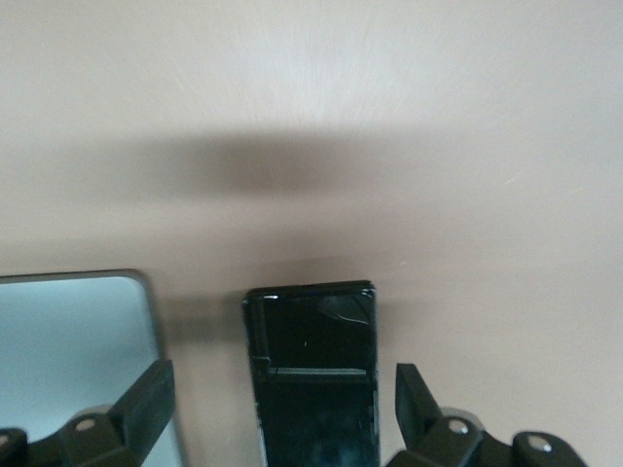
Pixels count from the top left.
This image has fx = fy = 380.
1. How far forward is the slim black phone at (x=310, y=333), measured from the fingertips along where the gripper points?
41 mm
